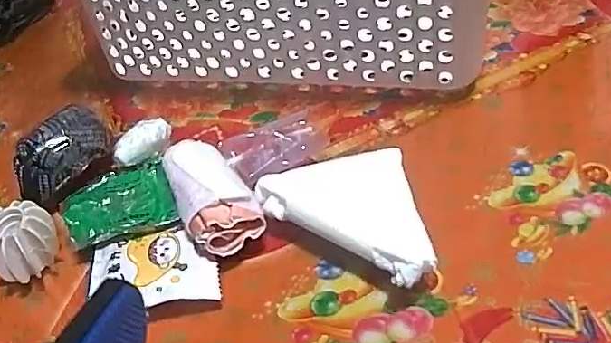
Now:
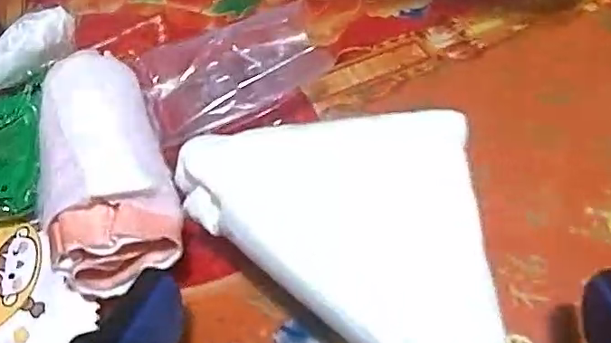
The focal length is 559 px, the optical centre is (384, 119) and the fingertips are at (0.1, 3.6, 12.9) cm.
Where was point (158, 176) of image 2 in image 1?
[248, 193]
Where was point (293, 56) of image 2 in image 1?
[306, 139]
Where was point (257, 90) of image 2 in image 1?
[288, 158]
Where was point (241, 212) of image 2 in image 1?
[296, 203]
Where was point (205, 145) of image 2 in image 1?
[271, 177]
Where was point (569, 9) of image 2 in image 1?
[464, 99]
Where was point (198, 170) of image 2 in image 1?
[270, 187]
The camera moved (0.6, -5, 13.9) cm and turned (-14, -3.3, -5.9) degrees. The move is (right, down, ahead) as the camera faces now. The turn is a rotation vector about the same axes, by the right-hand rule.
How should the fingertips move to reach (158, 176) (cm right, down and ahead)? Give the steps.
In image 1: (248, 193)
Lens distortion: noticeable, but triangulation still works here
With the camera's turn undone = (248, 193) rotated by (14, 3.3, 5.9) degrees = (282, 43)
Shift in y = 43 − 176 = -133 px
Pixels from centre = 43 − 119 = -76 px
Depth = (focal length × move down − pixels from centre × move ahead) ÷ shift = (559 × (-5) − (-76) × 13.9) ÷ (-133) = (-2795 − (-1056.4)) ÷ (-133) = -1738.6 ÷ (-133) = 13.1 cm
Right of the camera ≈ -5.6 cm
Down from the camera ≈ 1.4 cm
From the fingertips = (right, down, depth) − fingertips = (-5.6, 1.4, 13.1) − (0.1, 3.6, 12.9) = (-5.7, -2.2, 0.2) cm
Between the fingers? no
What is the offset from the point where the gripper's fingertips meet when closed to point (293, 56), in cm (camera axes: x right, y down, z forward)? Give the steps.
In image 1: (306, 139)
Lens distortion: small
With the camera's turn undone = (306, 139) rotated by (14, 3.3, 5.9) degrees = (343, -5)
Shift in y = -5 − 56 = -61 px
Pixels from centre = -5 − 119 = -124 px
Depth = (focal length × move down − pixels from centre × move ahead) ÷ shift = (559 × (-5) − (-124) × 13.9) ÷ (-61) = (-2795 − (-1723.6)) ÷ (-61) = -1071.4 ÷ (-61) = 17.6 cm
Right of the camera = (x − centre x) × depth ÷ focal length = (293 − 384) × 17.6 ÷ 559 = -2.9 cm
Down from the camera = (y − centre y) × depth ÷ focal length = (56 − 119) × 17.6 ÷ 559 = -2.0 cm
From the fingertips = (right, down, depth) − fingertips = (-2.9, -2.0, 17.6) − (0.1, 3.6, 12.9) = (-3.0, -5.6, 4.7) cm
Between the fingers? no
